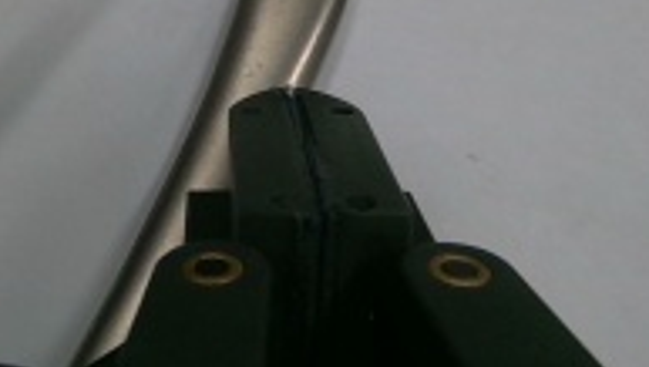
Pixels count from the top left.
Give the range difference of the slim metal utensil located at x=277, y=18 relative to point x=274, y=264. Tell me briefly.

It's 3 centimeters deeper.

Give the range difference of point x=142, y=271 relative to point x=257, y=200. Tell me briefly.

It's 3 centimeters deeper.

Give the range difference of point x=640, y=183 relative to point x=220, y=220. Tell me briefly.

It's 4 centimeters deeper.

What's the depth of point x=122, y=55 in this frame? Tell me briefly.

Depth: 12 centimeters.

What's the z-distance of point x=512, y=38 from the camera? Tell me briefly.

It's about 13 centimeters away.

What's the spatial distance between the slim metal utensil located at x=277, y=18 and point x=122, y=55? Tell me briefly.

Close to 3 centimeters.

